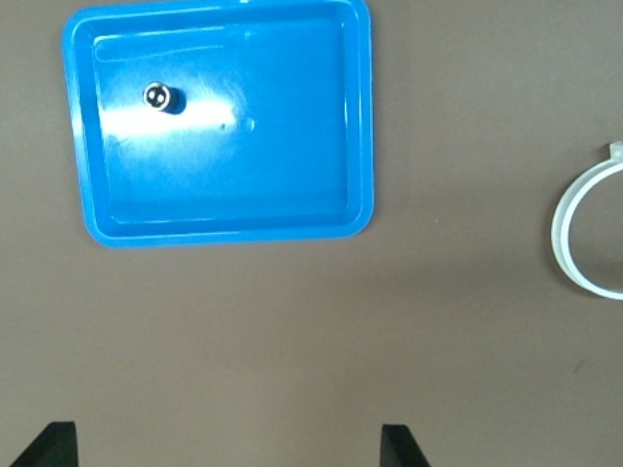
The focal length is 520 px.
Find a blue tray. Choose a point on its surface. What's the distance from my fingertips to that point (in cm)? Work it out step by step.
Where the fingertips would meet: at (228, 453), depth ≈ 16.4 cm
Blue tray: at (249, 149), depth ≈ 59.8 cm
Forward = object depth − fingertip depth = 59.8 − 16.4 = 43.4 cm
Right of the fingertips ≈ -0.3 cm
Down from the fingertips ≈ -18.8 cm
Total distance = √(forward² + right² + down²) = √(43.4² + (-0.3)² + (-18.8)²) = 47.3 cm
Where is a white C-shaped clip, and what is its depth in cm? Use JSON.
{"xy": [619, 160], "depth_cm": 56.0}
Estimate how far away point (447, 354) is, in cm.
64.0
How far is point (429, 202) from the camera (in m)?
0.601
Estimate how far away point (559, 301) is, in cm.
61.7
